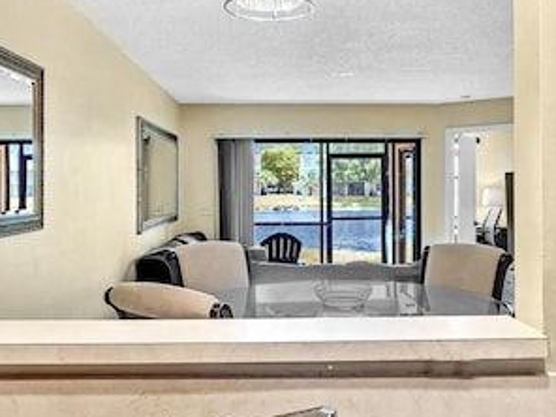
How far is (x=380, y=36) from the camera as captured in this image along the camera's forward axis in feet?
14.2

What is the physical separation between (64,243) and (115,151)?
1187mm

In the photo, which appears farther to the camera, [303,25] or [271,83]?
[271,83]

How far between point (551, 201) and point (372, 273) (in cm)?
320

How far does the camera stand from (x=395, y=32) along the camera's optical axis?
422cm

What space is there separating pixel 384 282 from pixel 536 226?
2.92m

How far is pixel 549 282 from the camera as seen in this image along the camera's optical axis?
1131 millimetres

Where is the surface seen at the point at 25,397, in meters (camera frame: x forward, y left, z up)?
(1.13, 0.44, -0.33)

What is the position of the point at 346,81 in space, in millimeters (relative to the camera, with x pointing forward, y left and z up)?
(6065, -643, 1178)

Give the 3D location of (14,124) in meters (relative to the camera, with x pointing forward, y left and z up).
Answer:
(2.77, 1.11, 0.35)

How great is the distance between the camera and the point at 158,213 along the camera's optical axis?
605 centimetres

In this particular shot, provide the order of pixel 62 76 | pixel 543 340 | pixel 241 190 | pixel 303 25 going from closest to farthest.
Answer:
pixel 543 340, pixel 62 76, pixel 303 25, pixel 241 190

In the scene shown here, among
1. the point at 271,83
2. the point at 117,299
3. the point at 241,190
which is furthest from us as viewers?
the point at 241,190

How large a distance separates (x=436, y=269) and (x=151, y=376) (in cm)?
333

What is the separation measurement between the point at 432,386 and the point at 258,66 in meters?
4.50

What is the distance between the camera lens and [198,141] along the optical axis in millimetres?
7700

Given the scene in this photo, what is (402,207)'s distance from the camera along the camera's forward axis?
7.84 metres

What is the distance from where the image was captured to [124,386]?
3.70 ft

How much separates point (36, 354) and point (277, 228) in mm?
6742

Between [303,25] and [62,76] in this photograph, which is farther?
[303,25]

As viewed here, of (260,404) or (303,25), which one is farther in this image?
(303,25)

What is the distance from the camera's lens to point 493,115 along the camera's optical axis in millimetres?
7132

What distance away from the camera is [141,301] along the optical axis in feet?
8.70
